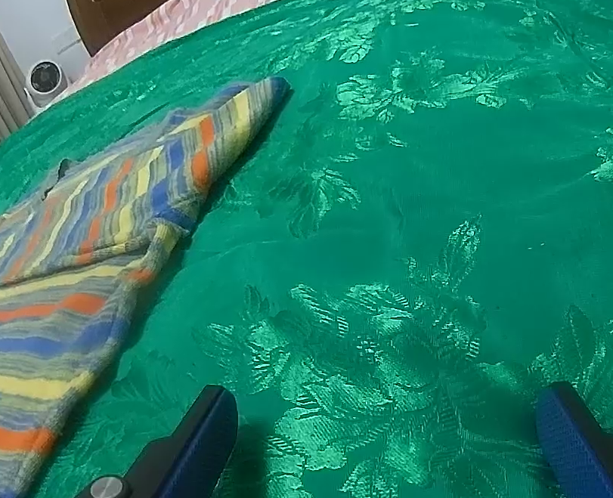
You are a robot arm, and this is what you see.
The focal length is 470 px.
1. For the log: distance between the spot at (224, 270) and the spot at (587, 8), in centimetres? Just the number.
43.3
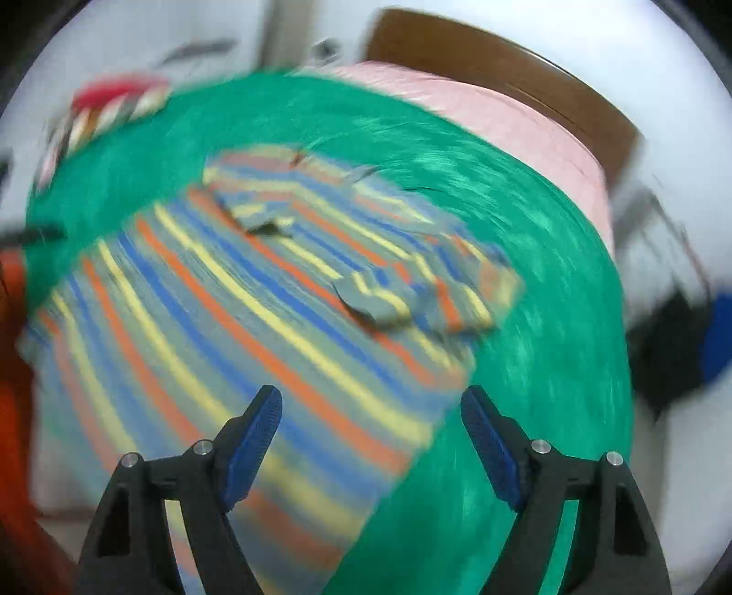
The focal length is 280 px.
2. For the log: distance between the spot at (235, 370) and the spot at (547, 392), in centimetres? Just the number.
29.1
